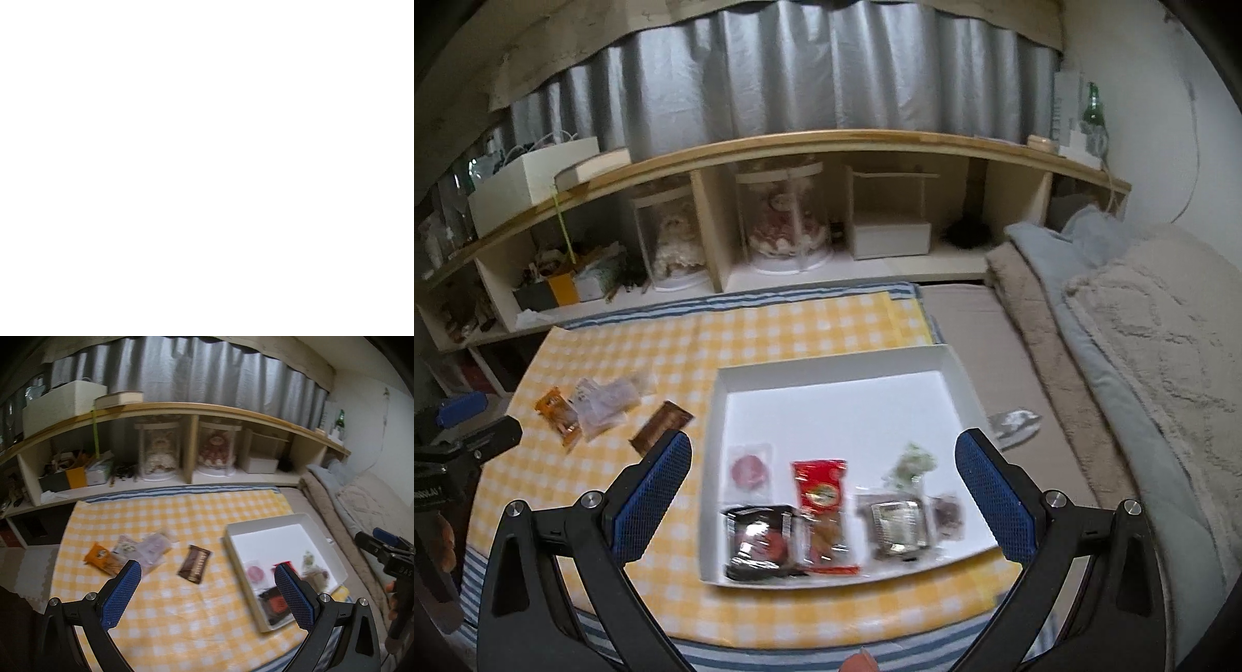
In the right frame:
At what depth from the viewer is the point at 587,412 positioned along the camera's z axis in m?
0.361

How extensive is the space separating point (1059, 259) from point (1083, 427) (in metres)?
0.288

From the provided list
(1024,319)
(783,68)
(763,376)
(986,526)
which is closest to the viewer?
(986,526)

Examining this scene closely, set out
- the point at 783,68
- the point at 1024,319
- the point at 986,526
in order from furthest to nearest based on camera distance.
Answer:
the point at 783,68, the point at 1024,319, the point at 986,526

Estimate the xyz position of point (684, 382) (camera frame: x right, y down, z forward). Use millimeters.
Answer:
(-204, 65, 441)

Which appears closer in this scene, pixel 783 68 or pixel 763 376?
pixel 763 376

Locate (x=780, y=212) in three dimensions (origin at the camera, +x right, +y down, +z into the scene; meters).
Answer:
(-0.087, -0.267, 0.642)

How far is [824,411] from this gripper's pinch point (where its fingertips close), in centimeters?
27.6

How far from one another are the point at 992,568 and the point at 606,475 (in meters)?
0.468

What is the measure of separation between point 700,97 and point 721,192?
12.90 inches

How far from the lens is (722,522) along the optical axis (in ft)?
0.957

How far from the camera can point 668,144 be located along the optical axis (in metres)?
0.636

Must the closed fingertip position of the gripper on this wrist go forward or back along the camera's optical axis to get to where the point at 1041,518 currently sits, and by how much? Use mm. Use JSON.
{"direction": "back", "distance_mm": 74}

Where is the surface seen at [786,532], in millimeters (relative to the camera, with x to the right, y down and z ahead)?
(-34, 187, 266)

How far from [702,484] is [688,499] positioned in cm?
5.5

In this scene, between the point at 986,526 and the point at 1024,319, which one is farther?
the point at 1024,319

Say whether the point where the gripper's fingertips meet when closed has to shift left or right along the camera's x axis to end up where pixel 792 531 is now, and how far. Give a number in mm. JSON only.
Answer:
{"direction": "left", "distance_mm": 29}

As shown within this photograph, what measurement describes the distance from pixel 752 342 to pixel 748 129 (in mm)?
552

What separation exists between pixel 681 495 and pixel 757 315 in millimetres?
311

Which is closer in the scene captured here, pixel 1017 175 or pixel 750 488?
pixel 750 488

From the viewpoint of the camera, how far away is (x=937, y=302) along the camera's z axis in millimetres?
578

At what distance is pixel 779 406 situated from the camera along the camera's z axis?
408 millimetres

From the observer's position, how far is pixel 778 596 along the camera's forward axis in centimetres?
23.3

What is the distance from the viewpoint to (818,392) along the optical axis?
42.4 cm

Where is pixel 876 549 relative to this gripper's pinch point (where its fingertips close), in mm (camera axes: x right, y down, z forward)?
(52, 167, 127)

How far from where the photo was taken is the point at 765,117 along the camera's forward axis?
2.102ft

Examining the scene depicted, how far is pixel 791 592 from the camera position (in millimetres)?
236
